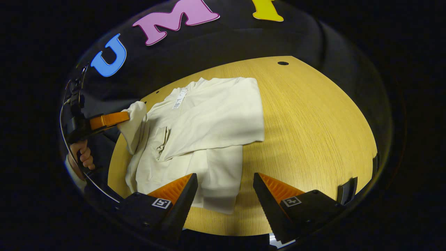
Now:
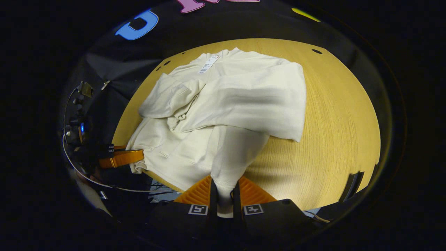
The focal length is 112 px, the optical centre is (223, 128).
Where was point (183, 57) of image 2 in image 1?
[158, 96]
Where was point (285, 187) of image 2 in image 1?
hidden
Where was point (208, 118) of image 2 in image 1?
[186, 145]
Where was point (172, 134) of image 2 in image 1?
[159, 163]
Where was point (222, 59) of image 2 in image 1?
[191, 92]
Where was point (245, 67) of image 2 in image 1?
[209, 95]
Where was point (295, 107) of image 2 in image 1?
[255, 118]
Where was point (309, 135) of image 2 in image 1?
[276, 138]
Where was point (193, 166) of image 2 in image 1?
hidden
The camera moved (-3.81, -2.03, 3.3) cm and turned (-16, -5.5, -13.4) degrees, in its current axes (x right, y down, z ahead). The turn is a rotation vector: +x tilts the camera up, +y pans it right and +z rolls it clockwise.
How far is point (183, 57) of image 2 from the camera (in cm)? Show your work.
Match in image 1: (158, 96)
Lens distortion: too large to triangulate
Depth ~ 50.3 cm
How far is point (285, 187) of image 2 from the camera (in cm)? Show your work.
Match in image 1: hidden, so can't triangulate
Depth ~ 14.3 cm
